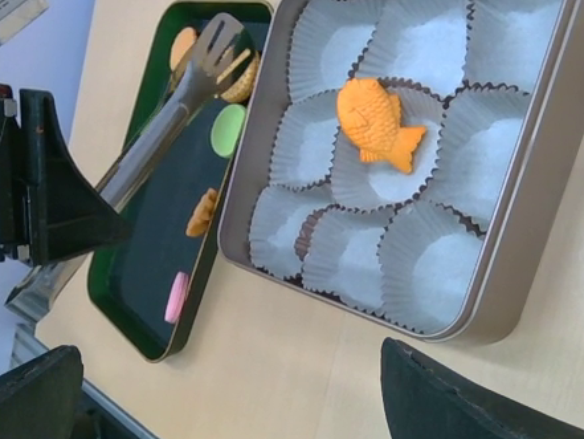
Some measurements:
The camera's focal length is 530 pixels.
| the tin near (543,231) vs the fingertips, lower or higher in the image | higher |
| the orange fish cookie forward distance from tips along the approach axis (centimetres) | 18.4 |
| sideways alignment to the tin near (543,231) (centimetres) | 14.9 to the right |
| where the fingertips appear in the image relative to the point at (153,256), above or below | below |
